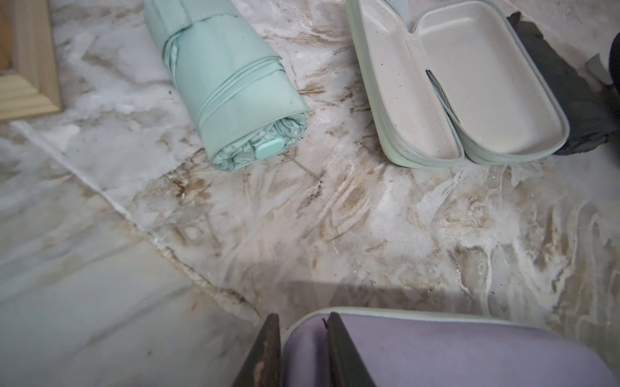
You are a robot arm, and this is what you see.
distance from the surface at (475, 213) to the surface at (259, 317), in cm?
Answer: 18.3 cm
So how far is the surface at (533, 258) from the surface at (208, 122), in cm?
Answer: Roughly 26.1 cm.
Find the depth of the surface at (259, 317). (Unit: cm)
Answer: Its depth is about 12.3 cm.
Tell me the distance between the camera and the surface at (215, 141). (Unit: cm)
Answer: Approximately 12.5 cm.
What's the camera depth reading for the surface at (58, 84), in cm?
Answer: The depth is 14.5 cm.
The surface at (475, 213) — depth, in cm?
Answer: The depth is 17.9 cm.
